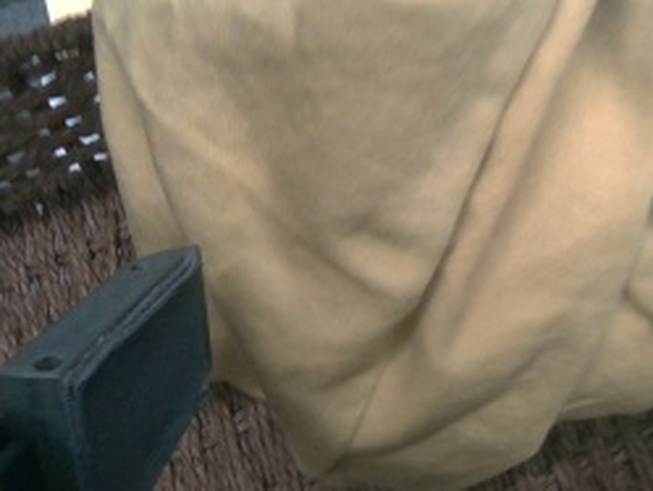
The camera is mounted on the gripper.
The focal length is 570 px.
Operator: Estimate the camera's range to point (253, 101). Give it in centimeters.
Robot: 9.7
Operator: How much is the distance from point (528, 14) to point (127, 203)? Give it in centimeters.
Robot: 8.2
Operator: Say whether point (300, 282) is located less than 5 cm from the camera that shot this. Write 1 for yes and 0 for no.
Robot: 0
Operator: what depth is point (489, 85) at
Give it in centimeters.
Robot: 9.4
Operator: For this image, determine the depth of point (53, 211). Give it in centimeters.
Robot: 22.5
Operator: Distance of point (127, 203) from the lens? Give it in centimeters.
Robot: 11.6
